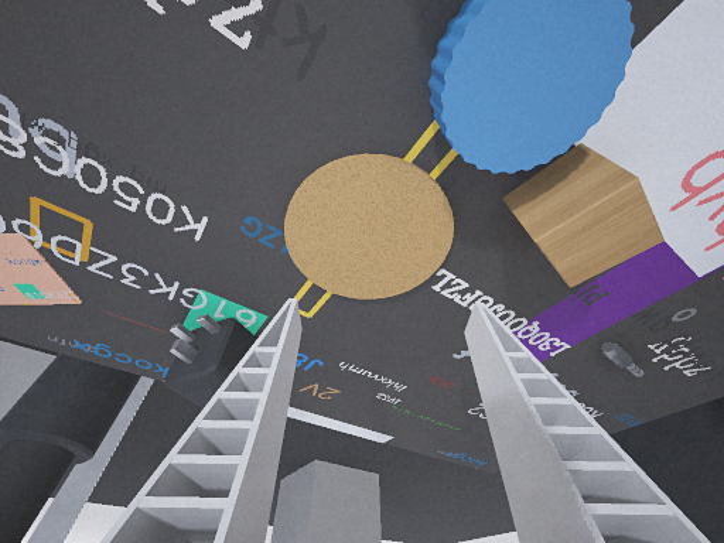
1. What is the Euclidean distance between the coaster located at x=368, y=226 and the plug located at x=207, y=357? In centimetres, please.
12.4
2. Give me the depth of the cap located at x=528, y=77. In centimetres, please.
9.6
3. farther from camera: the coaster located at x=368, y=226 or the cube located at x=586, y=214?
coaster
4. Need to know the nearer one: the plug located at x=207, y=357 or the surface at x=348, y=519.
plug located at x=207, y=357
5. How far are the cap located at x=528, y=77 and the cube located at x=586, y=214 from each other? In centimetres, please.
5.3
6. What is the distance between the camera and the surface at x=514, y=265? In centimetres, please.
17.7
7. Please tell me the depth of the surface at x=679, y=38 as seen from the camera. In centimetres, please.
10.9
8. The surface at x=506, y=147 — depth? In centimetres, please.
11.0
